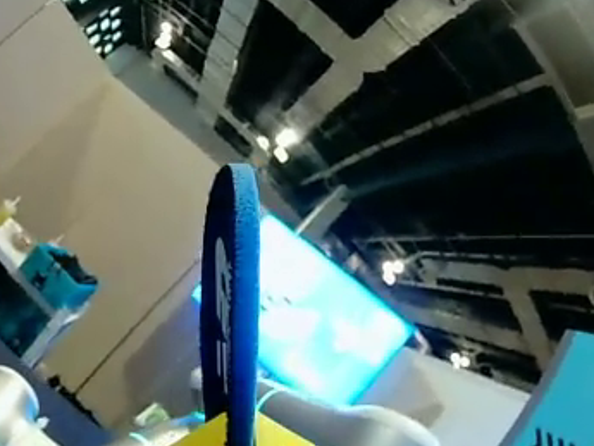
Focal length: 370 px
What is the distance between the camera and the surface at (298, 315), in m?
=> 1.81 metres
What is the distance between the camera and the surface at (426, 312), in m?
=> 7.32 metres
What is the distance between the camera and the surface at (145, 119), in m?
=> 2.28 metres
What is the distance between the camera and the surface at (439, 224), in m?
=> 5.99 metres
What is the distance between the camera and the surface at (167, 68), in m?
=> 7.20 metres
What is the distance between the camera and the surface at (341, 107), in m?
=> 5.80 metres
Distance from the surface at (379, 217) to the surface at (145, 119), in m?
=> 5.34 metres
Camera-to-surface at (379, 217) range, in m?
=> 6.90 metres
